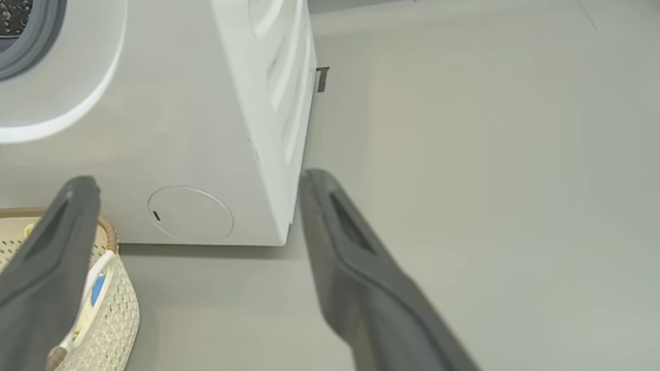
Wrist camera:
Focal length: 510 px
Straight-line distance, the spot at (422, 212) to the spot at (461, 266), in millimeters?
Answer: 89 mm
Which is closer to where the photo was taken from, the spot at (441, 95) or the spot at (422, 212)?
Answer: the spot at (422, 212)
does the spot at (302, 314) sit further than 440 mm away from the lens
Answer: yes
What is the distance between the camera and the spot at (319, 89), in millimeters?
Answer: 926 mm
Can you tell how far the spot at (461, 266) is from the camera, in millimeters?
Answer: 640 mm
Tell me the distance between the camera and the spot at (288, 225). [millimeters]
Answer: 652 mm
what is distance of the spot at (233, 61) to the camera
[millimeters]
Answer: 461 mm
